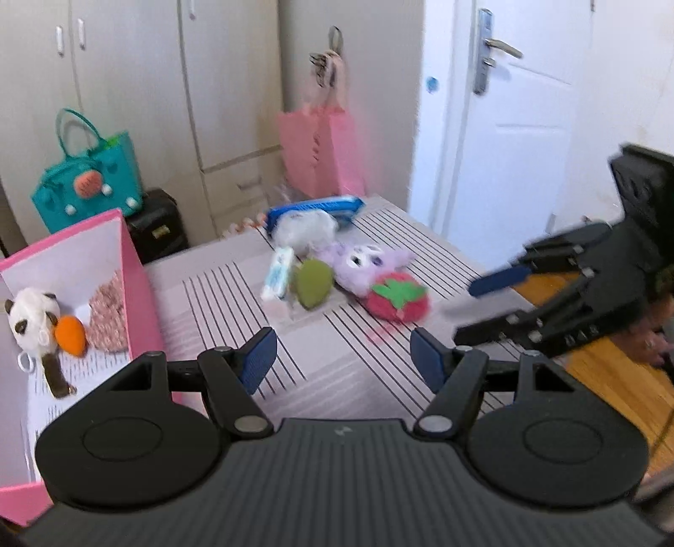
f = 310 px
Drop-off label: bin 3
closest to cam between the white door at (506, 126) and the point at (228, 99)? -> white door at (506, 126)
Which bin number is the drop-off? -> The drop-off is bin 3.
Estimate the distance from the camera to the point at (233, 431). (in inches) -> 2.3
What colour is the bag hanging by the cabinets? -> The hanging bag is pink.
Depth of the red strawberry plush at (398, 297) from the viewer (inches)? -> 11.9
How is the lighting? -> Bright and even
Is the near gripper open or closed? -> Open
